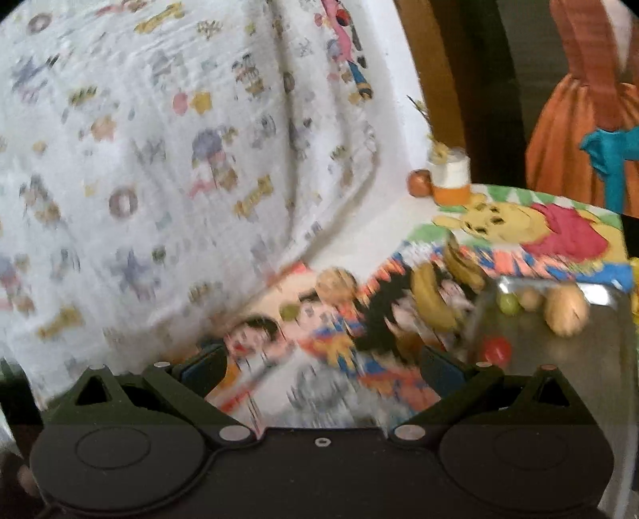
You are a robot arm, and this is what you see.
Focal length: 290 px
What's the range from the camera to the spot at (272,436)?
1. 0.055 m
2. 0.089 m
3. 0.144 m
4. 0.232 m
1.
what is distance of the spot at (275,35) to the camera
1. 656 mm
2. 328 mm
2.
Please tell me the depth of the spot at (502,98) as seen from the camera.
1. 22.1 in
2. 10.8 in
1.
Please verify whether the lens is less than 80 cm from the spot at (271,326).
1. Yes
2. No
1.
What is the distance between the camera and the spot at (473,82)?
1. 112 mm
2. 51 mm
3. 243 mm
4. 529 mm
4.
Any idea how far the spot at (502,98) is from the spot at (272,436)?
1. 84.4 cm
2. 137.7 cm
1.
